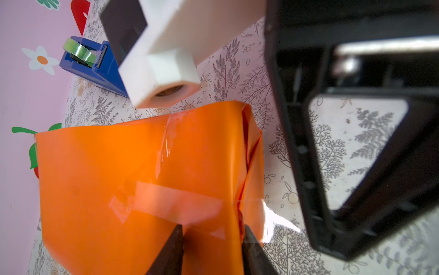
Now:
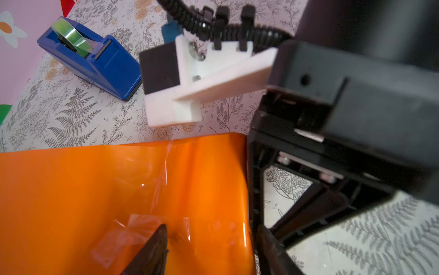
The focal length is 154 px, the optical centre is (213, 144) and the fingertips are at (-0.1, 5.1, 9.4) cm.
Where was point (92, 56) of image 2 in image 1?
[95, 65]
